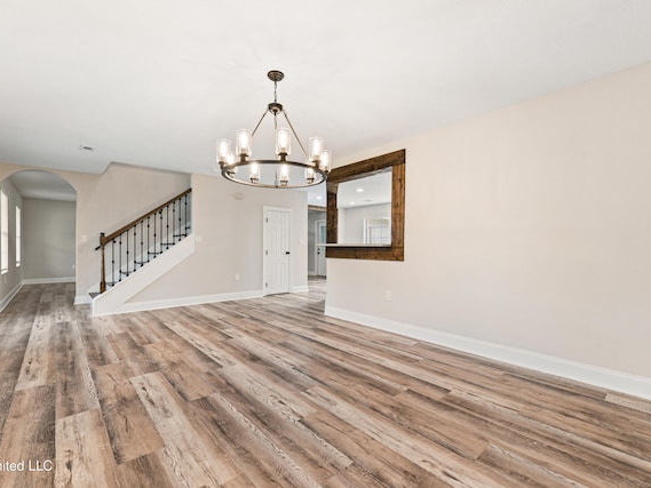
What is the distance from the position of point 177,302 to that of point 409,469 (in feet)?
16.9

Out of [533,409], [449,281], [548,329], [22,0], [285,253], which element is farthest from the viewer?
[285,253]

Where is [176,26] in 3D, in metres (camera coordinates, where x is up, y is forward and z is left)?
(1.37, 2.00, 0.94)

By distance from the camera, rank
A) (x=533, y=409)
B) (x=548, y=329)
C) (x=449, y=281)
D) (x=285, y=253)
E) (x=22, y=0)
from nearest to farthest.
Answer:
(x=22, y=0) → (x=533, y=409) → (x=548, y=329) → (x=449, y=281) → (x=285, y=253)

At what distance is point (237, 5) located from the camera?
1.84 metres

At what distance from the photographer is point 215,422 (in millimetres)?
2003

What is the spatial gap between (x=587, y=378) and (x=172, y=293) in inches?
226

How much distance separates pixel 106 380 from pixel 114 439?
984 millimetres

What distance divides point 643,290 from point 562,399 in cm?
103

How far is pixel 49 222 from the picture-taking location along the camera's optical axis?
9.21 m

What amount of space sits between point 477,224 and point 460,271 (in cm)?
53

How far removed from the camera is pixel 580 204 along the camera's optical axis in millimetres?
2757

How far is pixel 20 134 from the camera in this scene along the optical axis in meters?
3.88

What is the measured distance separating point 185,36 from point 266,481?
104 inches

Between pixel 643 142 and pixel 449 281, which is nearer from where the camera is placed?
pixel 643 142

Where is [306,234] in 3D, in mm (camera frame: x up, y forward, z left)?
(221, 7737, 481)

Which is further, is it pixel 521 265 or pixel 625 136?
pixel 521 265

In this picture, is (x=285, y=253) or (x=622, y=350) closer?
(x=622, y=350)

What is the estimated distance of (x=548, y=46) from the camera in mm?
2236

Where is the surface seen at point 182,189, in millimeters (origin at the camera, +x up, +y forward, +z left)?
(1152, 6666, 3008)

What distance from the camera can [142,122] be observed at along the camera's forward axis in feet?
11.7

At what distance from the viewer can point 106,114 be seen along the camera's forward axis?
10.9 feet

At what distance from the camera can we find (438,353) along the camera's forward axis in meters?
3.36
